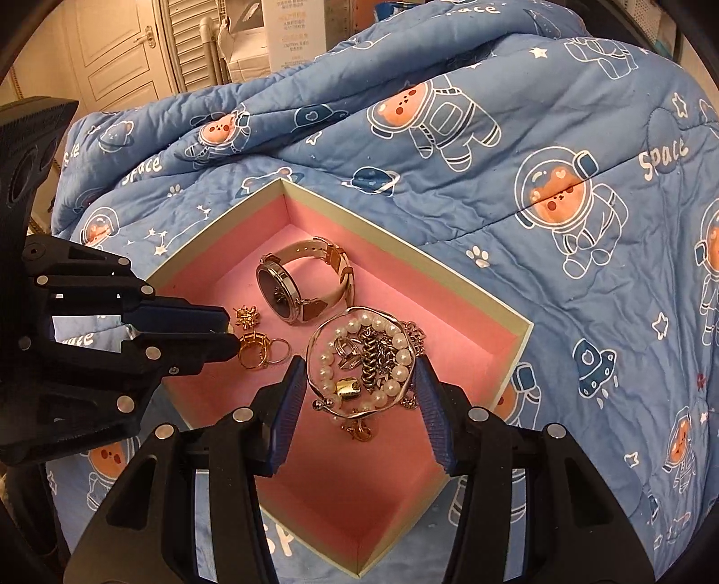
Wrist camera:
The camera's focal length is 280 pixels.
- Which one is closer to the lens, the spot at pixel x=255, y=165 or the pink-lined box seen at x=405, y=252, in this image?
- The pink-lined box seen at x=405, y=252 sits closer.
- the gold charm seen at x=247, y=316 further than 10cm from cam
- yes
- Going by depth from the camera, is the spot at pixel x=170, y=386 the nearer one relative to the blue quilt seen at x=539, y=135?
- yes
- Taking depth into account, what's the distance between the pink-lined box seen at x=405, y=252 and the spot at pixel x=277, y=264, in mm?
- Straight line: 76mm.
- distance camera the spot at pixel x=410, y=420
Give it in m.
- The camera is 0.145m from the spot at pixel x=410, y=420.
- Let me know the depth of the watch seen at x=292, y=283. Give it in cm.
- Looks like 15.4cm.
